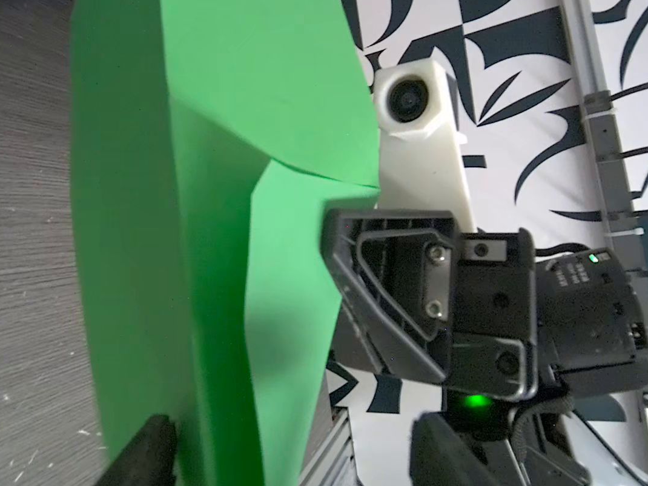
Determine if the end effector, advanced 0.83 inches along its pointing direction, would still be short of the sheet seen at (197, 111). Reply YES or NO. YES
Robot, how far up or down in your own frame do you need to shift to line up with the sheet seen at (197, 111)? up 2.5 inches
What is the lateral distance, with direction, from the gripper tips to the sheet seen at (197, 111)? left 0.8 inches
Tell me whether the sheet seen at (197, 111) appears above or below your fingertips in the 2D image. above
